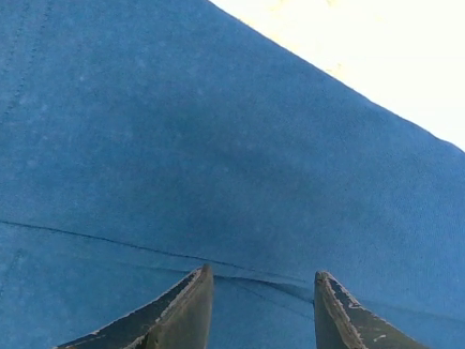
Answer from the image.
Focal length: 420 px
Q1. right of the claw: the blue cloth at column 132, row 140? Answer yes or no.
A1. No.

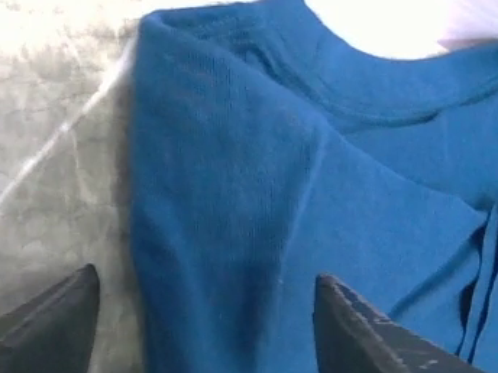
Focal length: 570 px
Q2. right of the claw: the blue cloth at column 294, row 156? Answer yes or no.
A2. Yes.

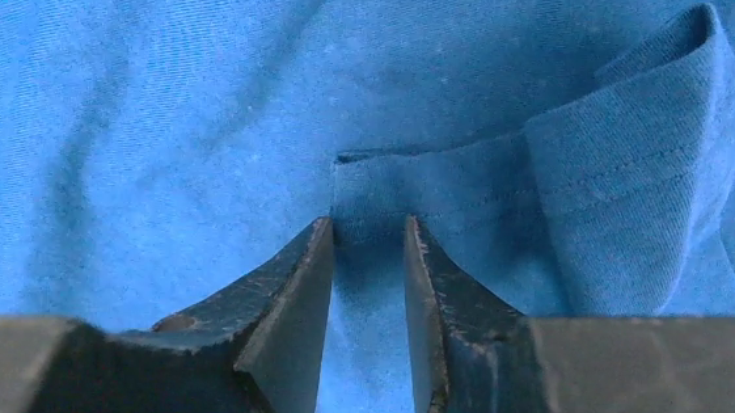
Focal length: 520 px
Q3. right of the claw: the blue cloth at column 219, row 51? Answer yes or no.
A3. No.

